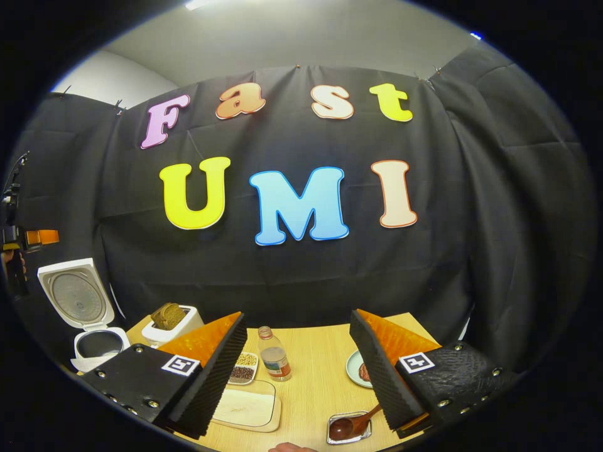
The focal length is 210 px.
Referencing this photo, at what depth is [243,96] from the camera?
76.1 centimetres

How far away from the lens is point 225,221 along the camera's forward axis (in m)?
0.751

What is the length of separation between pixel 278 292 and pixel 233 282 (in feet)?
0.617

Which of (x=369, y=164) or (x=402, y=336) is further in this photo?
(x=369, y=164)

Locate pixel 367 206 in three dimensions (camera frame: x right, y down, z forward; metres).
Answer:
(0.261, -0.086, 0.763)

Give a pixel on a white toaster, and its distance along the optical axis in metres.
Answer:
[160,334], 0.359 metres

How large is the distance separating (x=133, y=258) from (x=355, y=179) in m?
1.071

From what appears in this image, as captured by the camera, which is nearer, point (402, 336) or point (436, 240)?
point (402, 336)

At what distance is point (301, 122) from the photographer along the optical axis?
76.7 centimetres

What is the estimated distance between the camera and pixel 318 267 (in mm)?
759

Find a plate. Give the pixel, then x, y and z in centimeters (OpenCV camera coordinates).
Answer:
(353,371), at (14.0, 43.5, 38.6)

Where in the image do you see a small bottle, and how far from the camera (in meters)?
(272,363), 0.358 meters

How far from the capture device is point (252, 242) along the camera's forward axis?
2.477 feet

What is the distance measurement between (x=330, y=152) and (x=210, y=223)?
1.900 feet

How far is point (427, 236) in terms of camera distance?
2.470ft

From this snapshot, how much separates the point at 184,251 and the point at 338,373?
2.486 feet

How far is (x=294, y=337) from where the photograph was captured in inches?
23.75

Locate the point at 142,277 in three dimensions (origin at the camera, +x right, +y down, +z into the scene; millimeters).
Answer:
(-740, 270, 697)

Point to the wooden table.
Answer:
(315, 389)

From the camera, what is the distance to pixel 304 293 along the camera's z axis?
0.758 m

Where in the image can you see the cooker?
[96, 346]

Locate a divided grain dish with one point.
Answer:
(242, 371)
